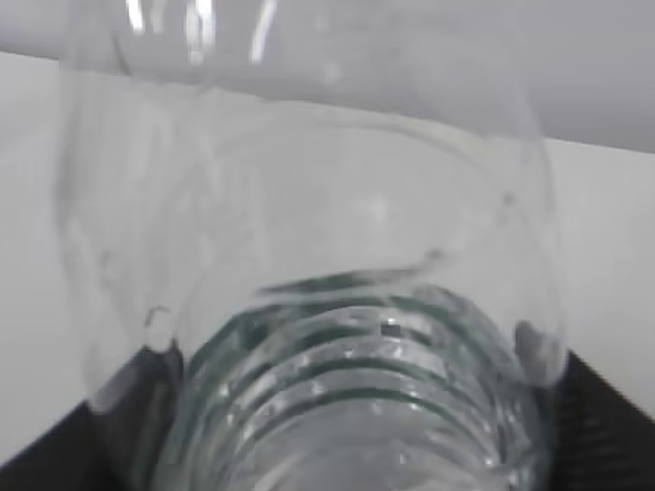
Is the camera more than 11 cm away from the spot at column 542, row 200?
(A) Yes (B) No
A

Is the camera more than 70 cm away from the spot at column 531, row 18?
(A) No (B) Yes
A

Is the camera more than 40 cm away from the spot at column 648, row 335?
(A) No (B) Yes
A

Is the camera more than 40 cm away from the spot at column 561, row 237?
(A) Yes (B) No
B

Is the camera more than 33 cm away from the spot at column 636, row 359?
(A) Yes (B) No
B

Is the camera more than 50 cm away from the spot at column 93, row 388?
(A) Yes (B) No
B

